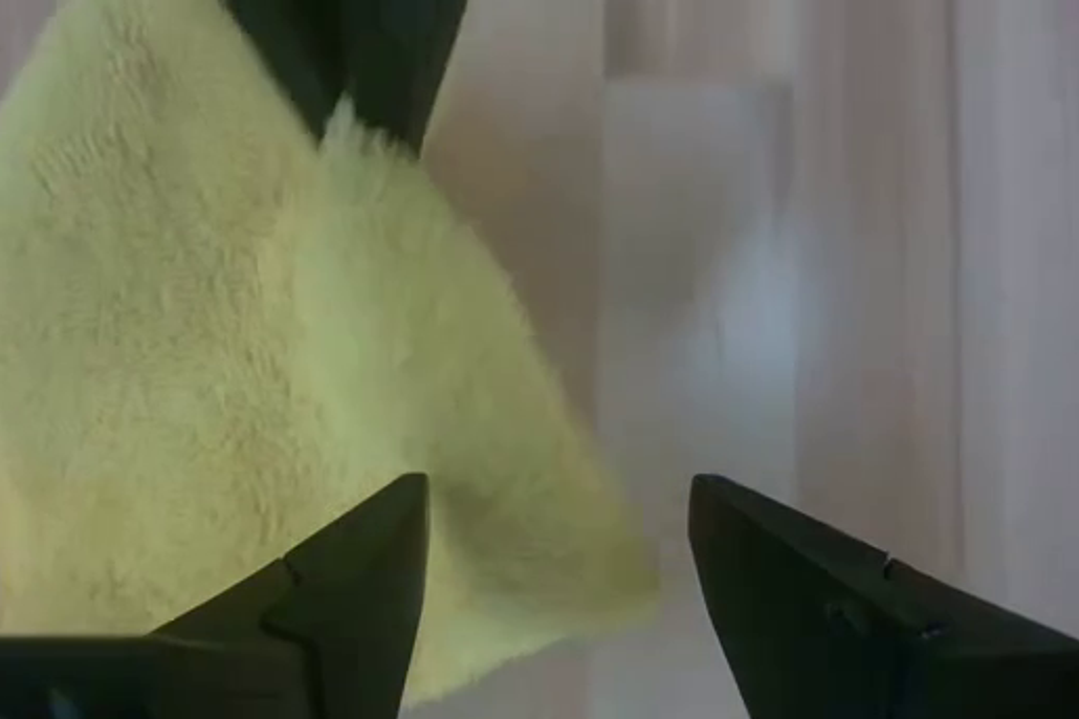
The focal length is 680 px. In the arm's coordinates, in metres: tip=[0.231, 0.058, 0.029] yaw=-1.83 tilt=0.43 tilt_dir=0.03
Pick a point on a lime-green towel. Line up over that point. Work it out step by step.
Lime-green towel: pixel (206, 328)
Where the gripper would land: (562, 494)
Offset right in the image ≈ -0.074 m
Offset up in the image ≈ 0.031 m
Image right, in the arm's axes = (cos(yaw), sin(yaw)) = (cos(-1.83), sin(-1.83)) = (-0.256, -0.967)
Image up, in the arm's axes = (-sin(yaw), cos(yaw)) = (0.967, -0.256)
Move = offset right × image right + offset up × image up = -0.074 × (-0.256, -0.967) + 0.031 × (0.967, -0.256) = (0.049, 0.064) m
New position = tip + move = (0.231, 0.058) + (0.049, 0.064) = (0.280, 0.122) m
Distance to move = √(0.049² + 0.064²) = 0.081 m
Lined up before moving (within 0.02 m)? 0.081 ≥ 0.02, so no
